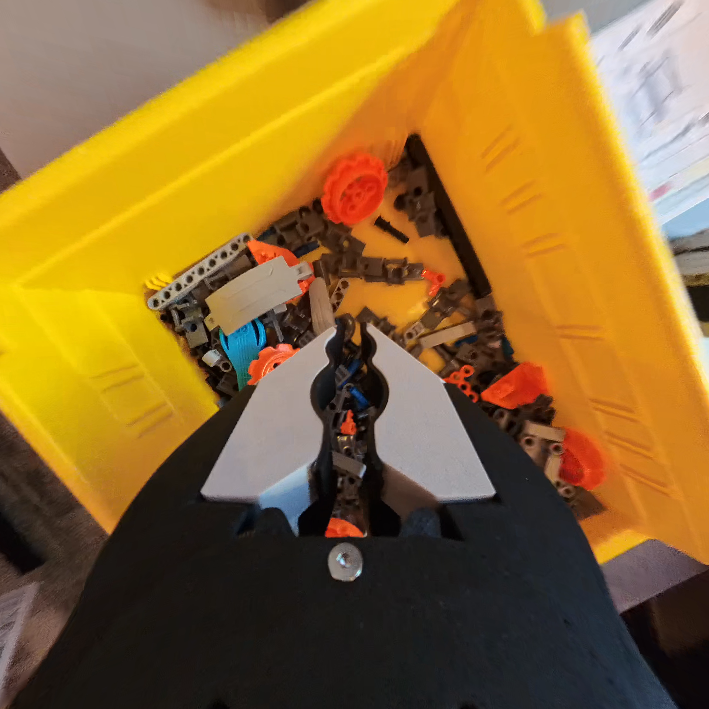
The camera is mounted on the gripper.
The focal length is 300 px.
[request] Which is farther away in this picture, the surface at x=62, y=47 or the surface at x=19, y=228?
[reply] The surface at x=62, y=47
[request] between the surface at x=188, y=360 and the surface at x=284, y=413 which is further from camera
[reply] The surface at x=188, y=360
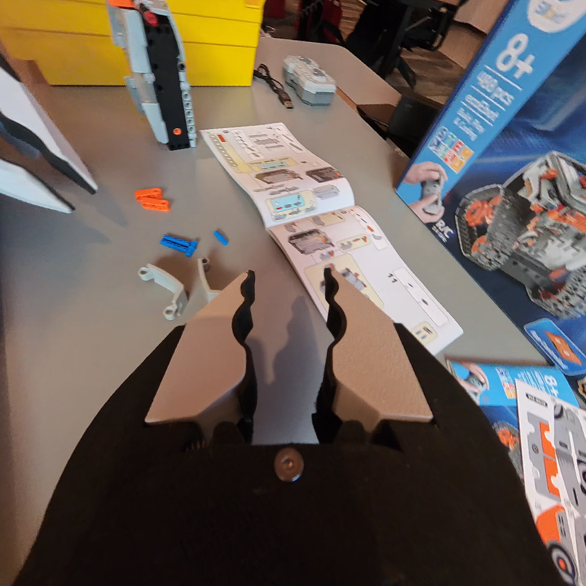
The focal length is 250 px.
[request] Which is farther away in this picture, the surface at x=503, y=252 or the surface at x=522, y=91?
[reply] The surface at x=503, y=252
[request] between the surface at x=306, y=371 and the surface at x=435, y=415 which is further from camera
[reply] The surface at x=306, y=371
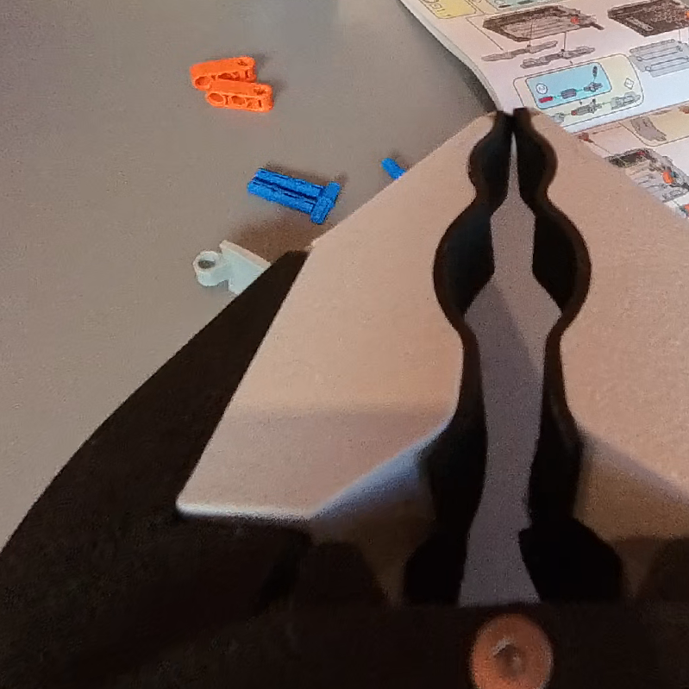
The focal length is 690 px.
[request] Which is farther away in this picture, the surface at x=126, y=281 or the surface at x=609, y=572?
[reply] The surface at x=126, y=281
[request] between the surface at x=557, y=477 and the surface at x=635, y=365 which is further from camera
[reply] The surface at x=557, y=477
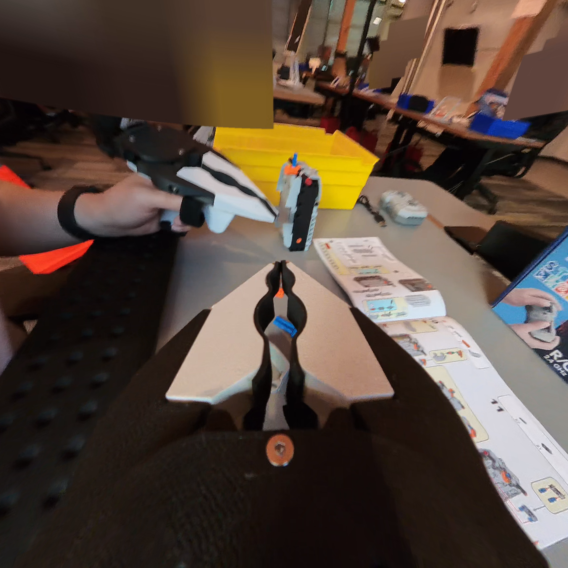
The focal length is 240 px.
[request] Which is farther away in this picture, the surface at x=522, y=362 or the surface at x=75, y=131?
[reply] The surface at x=75, y=131
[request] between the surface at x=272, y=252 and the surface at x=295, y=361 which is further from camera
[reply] The surface at x=272, y=252
